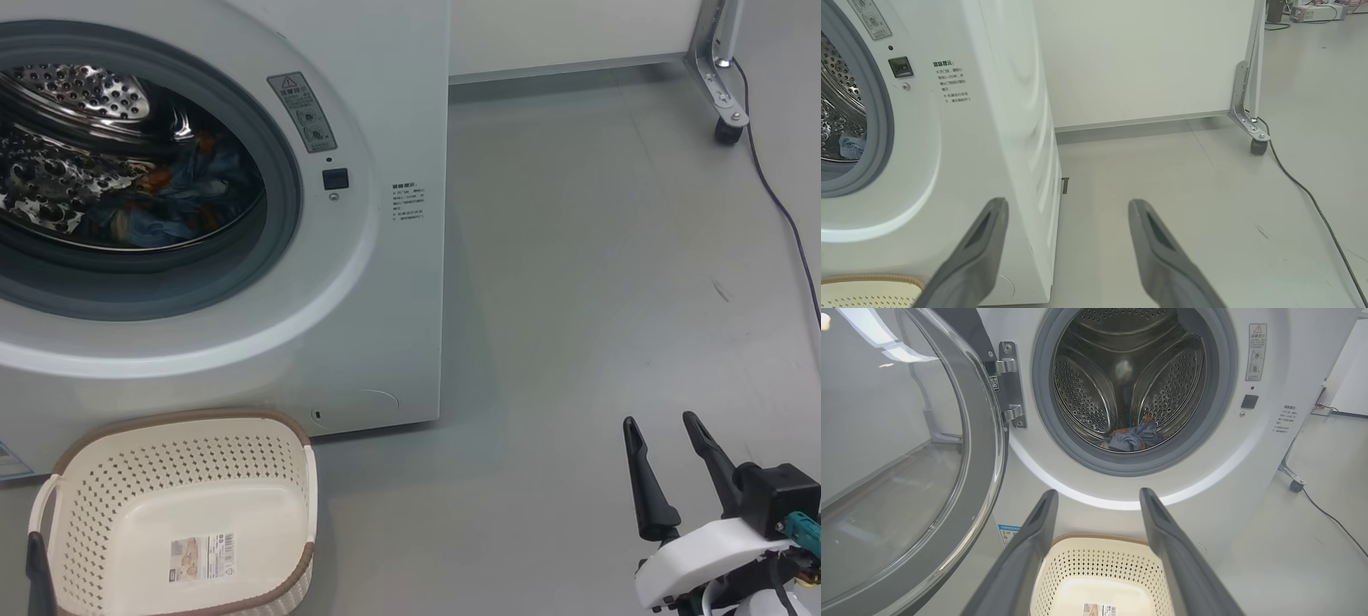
**Question:** Please tell me the depth of the spot at pixel <1145, 151> as seen from the camera.
Options: 103 centimetres | 49 centimetres
**Answer:** 103 centimetres

**Question:** How far is the white wall panel at <1143, 36> from where the picture was taken?
Options: 409 centimetres | 193 centimetres | 91 centimetres | 43 centimetres
**Answer:** 91 centimetres

**Question:** Tell me the distance from the viewpoint to the spot at pixel <978, 71>.
Options: 55 centimetres | 32 centimetres | 94 centimetres
**Answer:** 32 centimetres

**Question:** Depth reading at the spot at pixel <1260, 247>?
Options: 65 centimetres | 30 centimetres
**Answer:** 65 centimetres

**Question:** Compare the depth of the spot at pixel <842, 281> and the spot at pixel <1067, 201>; which is closer to the camera?
Options: the spot at pixel <1067, 201> | the spot at pixel <842, 281>
**Answer:** the spot at pixel <842, 281>

**Question:** How far away from the viewer does the spot at pixel <1245, 148> sit?
Options: 99 centimetres | 51 centimetres
**Answer:** 99 centimetres

